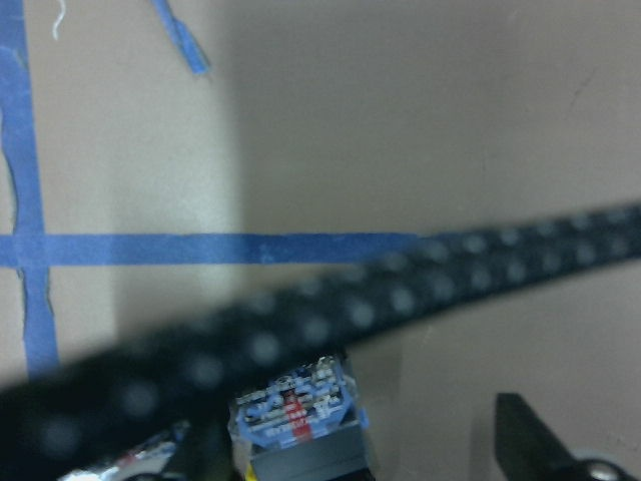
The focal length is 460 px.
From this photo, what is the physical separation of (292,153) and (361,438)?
0.09 metres

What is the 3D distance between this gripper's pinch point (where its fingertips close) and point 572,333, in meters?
0.08

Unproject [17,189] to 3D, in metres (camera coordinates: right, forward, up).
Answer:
(-0.092, 0.140, 0.016)

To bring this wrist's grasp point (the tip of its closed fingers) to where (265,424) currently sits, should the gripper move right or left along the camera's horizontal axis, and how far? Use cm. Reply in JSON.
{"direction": "left", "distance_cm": 2.8}

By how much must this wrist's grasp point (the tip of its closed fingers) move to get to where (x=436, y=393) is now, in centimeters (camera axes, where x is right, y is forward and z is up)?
(2.7, 0.3, 0.4)

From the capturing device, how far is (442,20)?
0.14 metres

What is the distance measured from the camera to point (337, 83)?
0.14 meters

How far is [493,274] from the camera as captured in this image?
0.512 feet

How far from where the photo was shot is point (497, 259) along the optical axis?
0.15 meters

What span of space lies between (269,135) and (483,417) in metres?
0.12

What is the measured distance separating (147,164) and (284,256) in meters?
0.05

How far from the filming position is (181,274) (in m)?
0.15

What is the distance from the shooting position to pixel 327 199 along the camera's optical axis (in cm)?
14.8

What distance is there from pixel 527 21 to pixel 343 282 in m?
0.10

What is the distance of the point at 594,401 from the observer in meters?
0.17

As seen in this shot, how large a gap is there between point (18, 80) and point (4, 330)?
0.253 feet

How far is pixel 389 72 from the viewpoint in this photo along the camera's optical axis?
14.2cm

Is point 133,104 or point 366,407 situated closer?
point 133,104

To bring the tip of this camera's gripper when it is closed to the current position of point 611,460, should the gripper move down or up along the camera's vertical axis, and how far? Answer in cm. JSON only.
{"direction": "down", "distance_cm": 2.5}

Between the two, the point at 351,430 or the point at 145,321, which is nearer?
the point at 351,430

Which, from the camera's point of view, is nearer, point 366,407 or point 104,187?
point 104,187

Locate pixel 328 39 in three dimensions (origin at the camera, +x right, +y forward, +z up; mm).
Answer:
(1, 139, 61)

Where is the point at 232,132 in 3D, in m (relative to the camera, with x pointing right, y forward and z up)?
(-0.028, 0.142, 0.033)

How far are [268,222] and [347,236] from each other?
25 millimetres

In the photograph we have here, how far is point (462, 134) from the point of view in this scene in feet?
0.48
